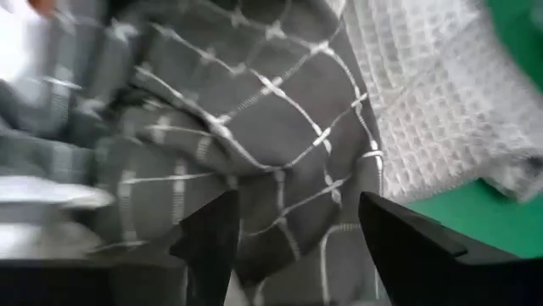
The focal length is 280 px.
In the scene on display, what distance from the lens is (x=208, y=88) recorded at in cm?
14.6

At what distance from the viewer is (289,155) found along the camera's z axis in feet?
0.383

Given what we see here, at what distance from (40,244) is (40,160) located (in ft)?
0.125

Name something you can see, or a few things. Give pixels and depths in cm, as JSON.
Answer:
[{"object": "dark grey checked towel", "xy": [247, 127], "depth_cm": 11.8}]

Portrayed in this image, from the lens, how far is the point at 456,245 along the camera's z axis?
0.064 metres

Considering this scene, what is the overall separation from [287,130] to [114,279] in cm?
9.1

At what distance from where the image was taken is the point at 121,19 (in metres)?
0.158

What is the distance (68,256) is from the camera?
0.445 feet

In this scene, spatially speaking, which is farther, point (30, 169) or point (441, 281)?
point (30, 169)

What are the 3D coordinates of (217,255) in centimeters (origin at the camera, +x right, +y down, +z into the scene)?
(-1.6, 2.8, 7.6)

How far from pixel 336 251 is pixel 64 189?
0.106m

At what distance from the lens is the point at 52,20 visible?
147 mm

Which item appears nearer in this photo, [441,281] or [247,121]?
[441,281]

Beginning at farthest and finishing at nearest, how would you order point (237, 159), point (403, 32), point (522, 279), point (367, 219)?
point (403, 32) > point (237, 159) > point (367, 219) > point (522, 279)

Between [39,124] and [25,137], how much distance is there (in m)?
0.023

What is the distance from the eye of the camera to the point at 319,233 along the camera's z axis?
0.121 m

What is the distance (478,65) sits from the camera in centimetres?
14.9

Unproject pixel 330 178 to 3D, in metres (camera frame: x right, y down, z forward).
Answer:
(0.025, 0.011, 0.127)
